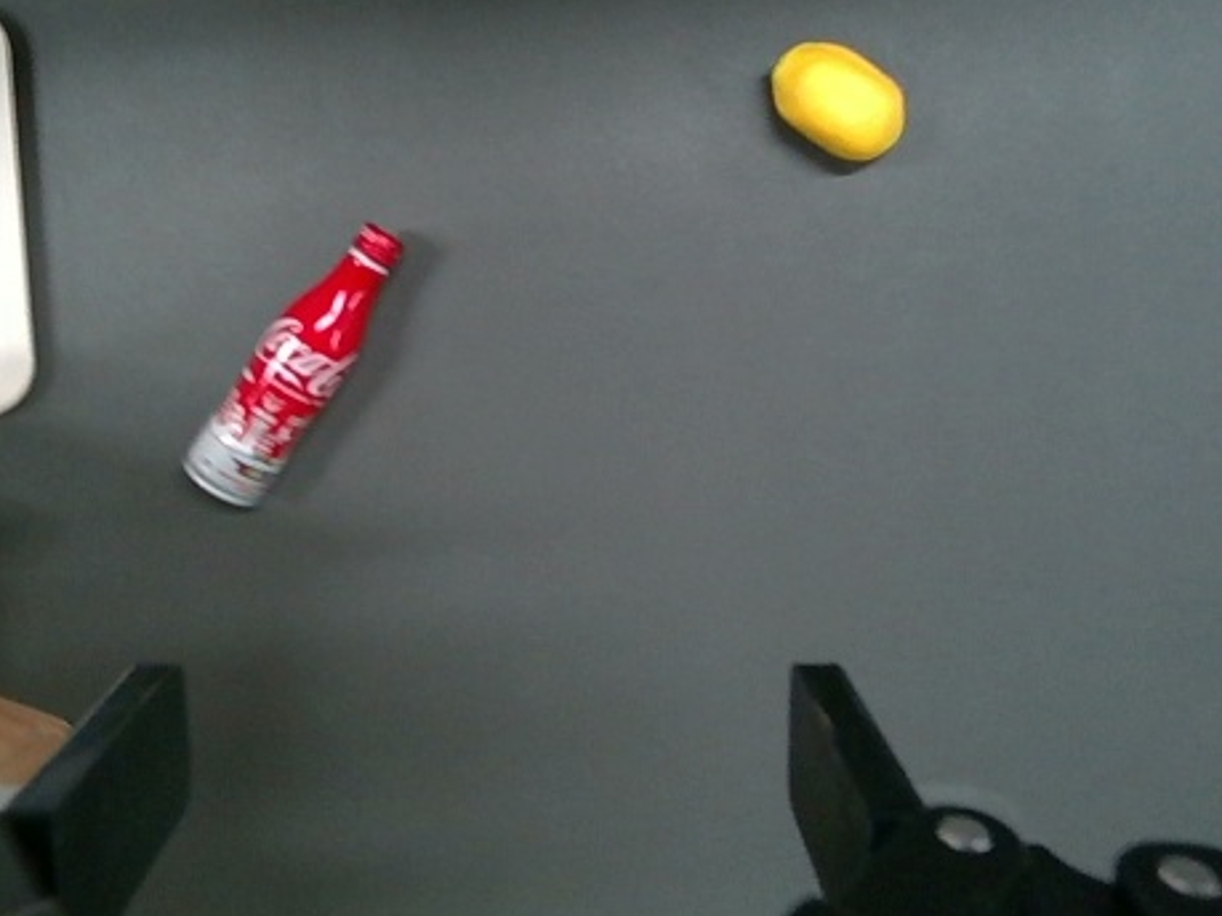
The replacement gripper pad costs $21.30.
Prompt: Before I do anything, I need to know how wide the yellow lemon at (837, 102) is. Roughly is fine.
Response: I'd estimate 2 inches.

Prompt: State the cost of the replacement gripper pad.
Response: $21.30

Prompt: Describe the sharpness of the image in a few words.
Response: Slightly soft and grainy

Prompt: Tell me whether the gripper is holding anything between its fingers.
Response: No, it's empty

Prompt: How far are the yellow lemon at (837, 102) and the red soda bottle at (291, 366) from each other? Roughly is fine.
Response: Around 14 inches.

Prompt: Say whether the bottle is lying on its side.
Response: Yes, the bottle is lying on its side.

